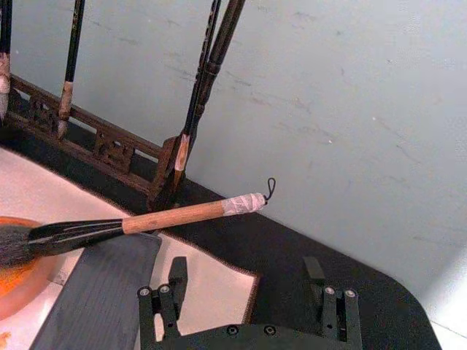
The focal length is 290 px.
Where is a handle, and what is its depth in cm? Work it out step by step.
Location: (246, 203)
Edges: (123, 228), (264, 200)
Span in pixels = sqrt((264 - 123)^2 + (228 - 200)^2) = 144 px
Actual span ≈ 11.2 cm
Distance from the camera = focal length * actual span / span in pixels = 290 * 11.2 / 144 = 22.6 cm
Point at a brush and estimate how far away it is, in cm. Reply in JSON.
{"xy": [25, 244], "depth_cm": 21.7}
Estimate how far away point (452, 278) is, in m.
0.43
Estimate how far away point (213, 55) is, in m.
0.25
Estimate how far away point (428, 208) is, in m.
0.41
